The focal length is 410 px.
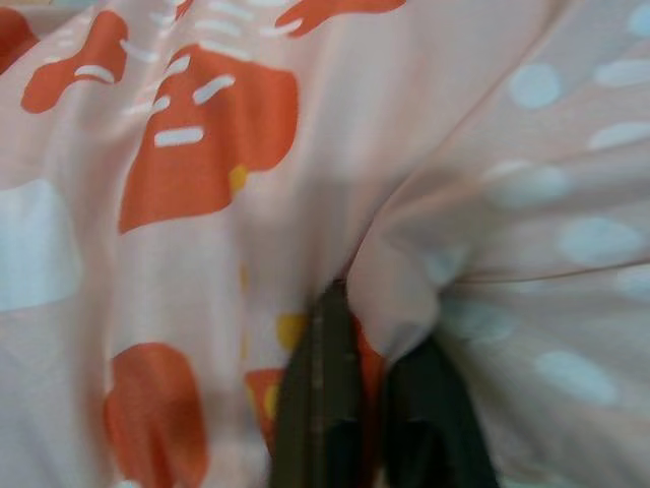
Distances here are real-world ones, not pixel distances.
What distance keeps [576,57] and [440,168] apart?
0.035 metres

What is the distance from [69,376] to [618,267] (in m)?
0.117

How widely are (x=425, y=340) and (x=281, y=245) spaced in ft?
0.121

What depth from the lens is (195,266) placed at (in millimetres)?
91

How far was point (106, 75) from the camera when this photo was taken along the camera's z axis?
0.379ft

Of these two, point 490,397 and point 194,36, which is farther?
point 194,36

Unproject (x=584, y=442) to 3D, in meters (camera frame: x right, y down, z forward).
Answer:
(0.049, 0.038, 0.077)

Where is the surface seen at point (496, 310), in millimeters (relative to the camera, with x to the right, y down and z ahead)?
(35, 15, 84)

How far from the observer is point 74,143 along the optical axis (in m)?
0.104

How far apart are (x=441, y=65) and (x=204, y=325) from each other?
77mm

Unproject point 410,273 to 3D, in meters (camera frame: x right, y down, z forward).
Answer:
(0.017, 0.007, 0.080)

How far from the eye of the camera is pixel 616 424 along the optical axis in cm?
7.5

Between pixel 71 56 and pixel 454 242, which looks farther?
pixel 71 56

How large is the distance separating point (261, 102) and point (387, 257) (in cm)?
4.9

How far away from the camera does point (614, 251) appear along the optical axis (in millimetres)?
78

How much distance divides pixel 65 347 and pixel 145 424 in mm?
27

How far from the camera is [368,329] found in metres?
0.077

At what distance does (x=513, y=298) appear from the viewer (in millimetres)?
84

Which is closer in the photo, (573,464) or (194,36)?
(573,464)

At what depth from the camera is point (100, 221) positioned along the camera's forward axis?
0.332 feet

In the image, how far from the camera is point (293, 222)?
3.59 inches
